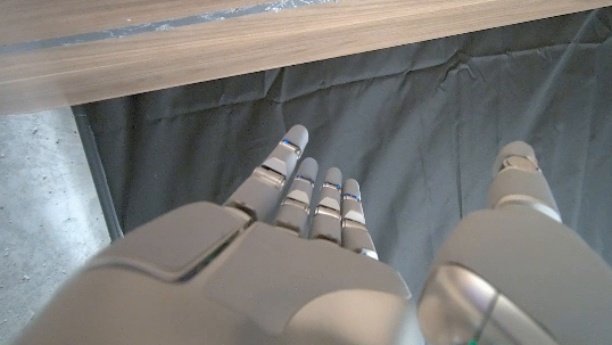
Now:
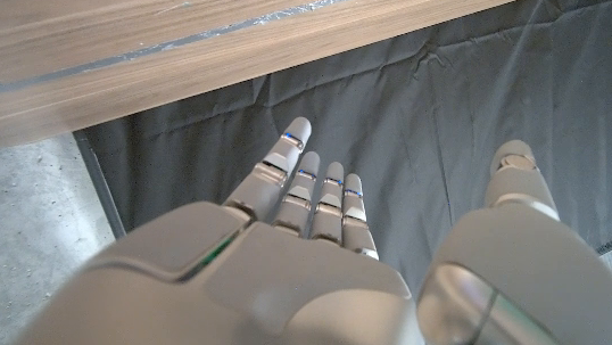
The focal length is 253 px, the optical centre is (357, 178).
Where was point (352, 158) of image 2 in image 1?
[363, 168]
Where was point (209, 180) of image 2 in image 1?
[209, 173]
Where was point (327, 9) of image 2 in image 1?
[352, 2]
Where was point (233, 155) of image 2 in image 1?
[237, 150]
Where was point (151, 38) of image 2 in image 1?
[140, 14]
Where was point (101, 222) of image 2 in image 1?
[94, 202]
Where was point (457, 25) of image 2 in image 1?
[494, 36]
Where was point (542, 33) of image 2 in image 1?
[586, 54]
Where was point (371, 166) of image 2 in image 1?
[383, 179]
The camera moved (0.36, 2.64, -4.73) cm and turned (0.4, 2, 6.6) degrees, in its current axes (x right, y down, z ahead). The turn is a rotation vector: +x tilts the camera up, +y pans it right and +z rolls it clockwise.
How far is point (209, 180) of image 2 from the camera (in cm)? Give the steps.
Match in image 1: (209, 173)
Lens distortion: small
Without the rotation = (209, 173) rotated by (-0.4, -2, -6.6) degrees = (197, 193)
Shift in y = 193 - 180 = 13 px
Pixels from centre = 193 - 178 = 15 px
Depth = (focal length · move down - pixels from centre · move ahead) / shift = (253 · 2.64 - 15 · (-4.73)) / 13 = (667.92 - (-70.95)) / 13 = 738.87 / 13 = 56.8 cm
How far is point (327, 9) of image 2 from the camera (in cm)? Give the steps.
Match in image 1: (352, 2)
Lens distortion: small, but non-square pixels can throw off triangulation
Depth ≈ 32.5 cm
